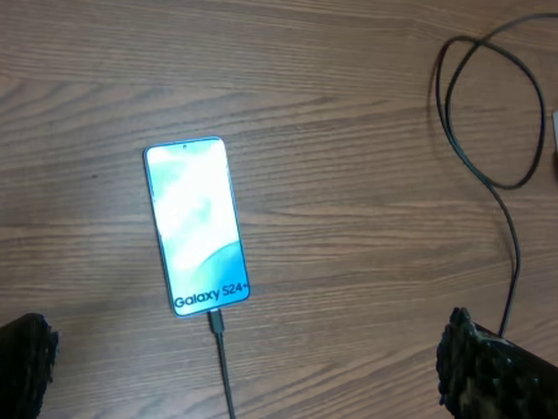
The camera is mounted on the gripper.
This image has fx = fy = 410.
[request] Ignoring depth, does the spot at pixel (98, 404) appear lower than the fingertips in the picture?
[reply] yes
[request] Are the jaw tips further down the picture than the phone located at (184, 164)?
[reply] yes
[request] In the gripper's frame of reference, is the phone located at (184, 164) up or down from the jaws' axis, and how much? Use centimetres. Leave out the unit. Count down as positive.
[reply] 7.2
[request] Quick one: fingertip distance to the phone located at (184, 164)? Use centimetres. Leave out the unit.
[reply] 29.6
